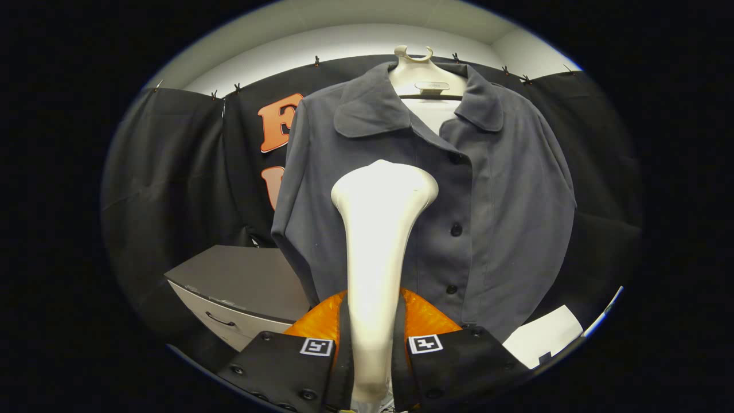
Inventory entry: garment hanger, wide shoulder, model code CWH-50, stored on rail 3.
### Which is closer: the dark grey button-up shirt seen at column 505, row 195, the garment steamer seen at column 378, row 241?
the garment steamer

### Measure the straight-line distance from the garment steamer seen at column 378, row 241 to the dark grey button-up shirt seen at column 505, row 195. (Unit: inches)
approx. 7.5 in

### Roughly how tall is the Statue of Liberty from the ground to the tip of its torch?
It stands about 93 metres tall, including its pedestal.

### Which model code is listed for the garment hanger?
CWH-50

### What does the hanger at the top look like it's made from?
The hanger looks like it's made of pale plastic.

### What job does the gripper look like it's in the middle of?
It seems to be steaming a hanging garment with a white handheld tool.

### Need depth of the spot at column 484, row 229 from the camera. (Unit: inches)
approx. 8.0 in

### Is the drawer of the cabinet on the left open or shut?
The drawer looks shut.

